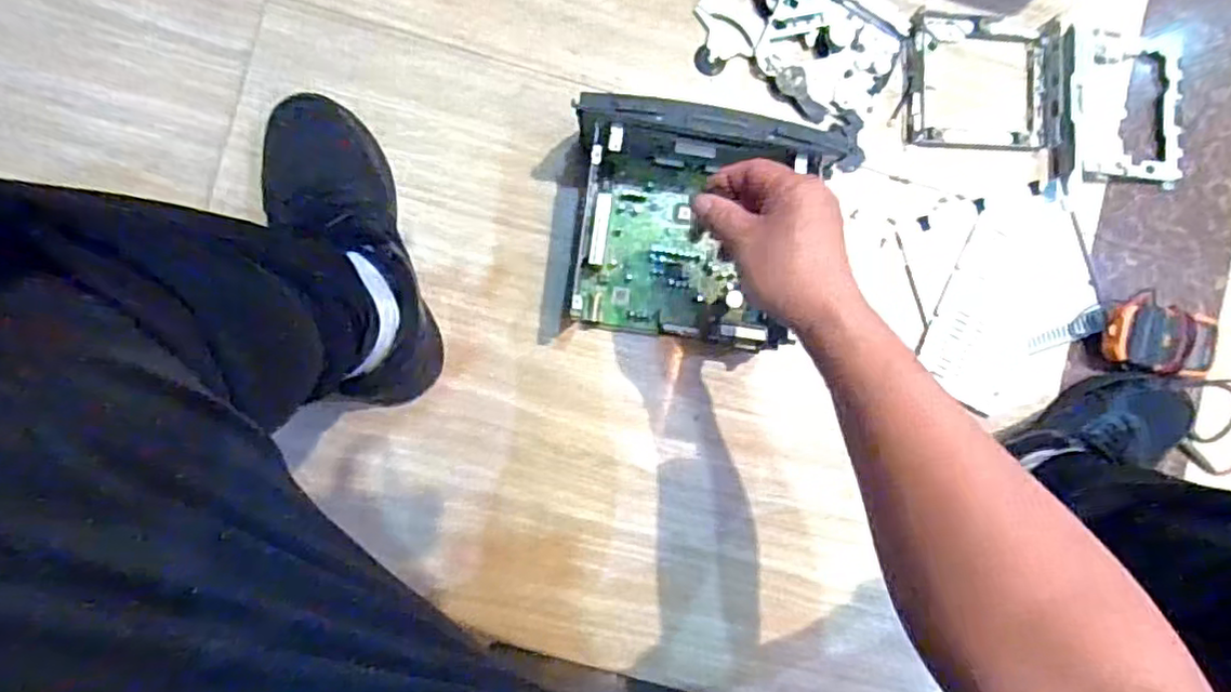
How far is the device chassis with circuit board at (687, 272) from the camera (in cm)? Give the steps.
Opposite edges: (574, 106), (854, 149)
True span: about 23.7 cm
Span in the image = sqrt((854 - 574)^2 + (149 - 106)^2) = 283 px
Focal length: about 690 px
Depth = focal length * true span / span in the image = 690 * 23.7 / 283 = 57.8 cm
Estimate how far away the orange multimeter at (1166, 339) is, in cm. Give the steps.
Opposite edges: (1100, 334), (1218, 334)
True span: about 11.3 cm
Span in the image = 1218 - 1100 = 118 px
Depth = focal length * true span / span in the image = 690 * 11.3 / 118 = 66.1 cm
